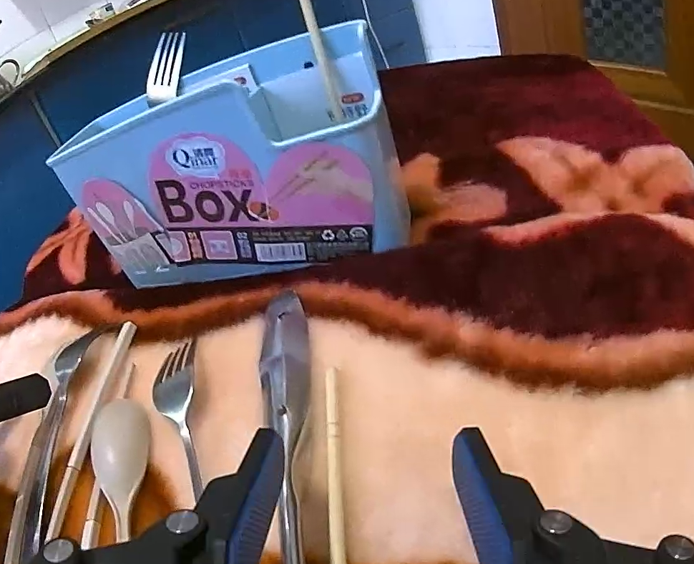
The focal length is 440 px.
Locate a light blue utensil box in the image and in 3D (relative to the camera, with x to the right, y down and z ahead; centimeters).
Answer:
[250,189], at (-4.5, -4.4, 20.2)

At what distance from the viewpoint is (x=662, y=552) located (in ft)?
0.179

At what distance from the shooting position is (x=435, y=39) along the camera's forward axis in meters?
1.395

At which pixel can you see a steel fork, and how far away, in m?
(175, 389), 0.174 m

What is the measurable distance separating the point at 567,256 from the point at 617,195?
3.11 inches

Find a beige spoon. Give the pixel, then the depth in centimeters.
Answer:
[119,454], 15.9 centimeters

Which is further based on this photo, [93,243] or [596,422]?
[93,243]

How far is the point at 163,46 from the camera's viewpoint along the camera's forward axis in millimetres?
221

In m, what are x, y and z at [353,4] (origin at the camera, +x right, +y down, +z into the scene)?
(0.011, -0.822, 1.110)

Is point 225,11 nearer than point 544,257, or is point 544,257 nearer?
point 544,257

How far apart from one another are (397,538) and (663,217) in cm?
19.2

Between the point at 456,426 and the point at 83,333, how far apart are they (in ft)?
0.784

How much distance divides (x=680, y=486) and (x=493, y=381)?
7.7cm

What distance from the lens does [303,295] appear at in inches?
8.28

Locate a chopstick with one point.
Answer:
(311, 24)

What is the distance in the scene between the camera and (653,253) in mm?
162

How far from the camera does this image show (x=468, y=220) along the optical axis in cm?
24.2

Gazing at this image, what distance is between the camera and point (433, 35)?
1.388m

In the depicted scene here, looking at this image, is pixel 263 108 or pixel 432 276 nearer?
pixel 432 276

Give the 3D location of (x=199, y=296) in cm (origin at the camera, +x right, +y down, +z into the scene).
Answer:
(-8.3, 0.7, 23.6)

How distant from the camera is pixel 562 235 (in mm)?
184

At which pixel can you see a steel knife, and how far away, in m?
(286, 375), 0.171 m
